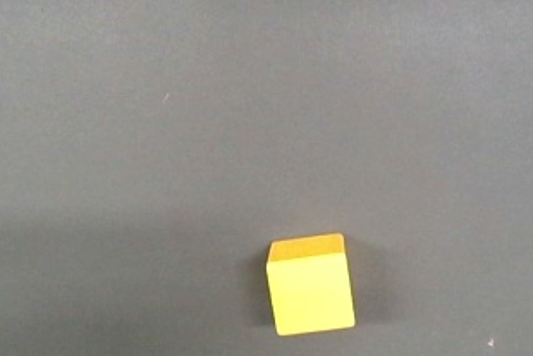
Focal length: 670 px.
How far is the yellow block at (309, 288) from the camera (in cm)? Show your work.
Physical size ≈ 6.3 cm
Endpoints: (302, 237), (316, 331)
Apparent size = √((316 - 302)² + (331 - 237)²) = 95 px
Depth = focal length × physical size / apparent size = 670 × 6.3 / 95 = 44.4 cm
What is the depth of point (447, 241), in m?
0.458
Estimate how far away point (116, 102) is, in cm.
44.9
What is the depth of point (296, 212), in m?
0.459
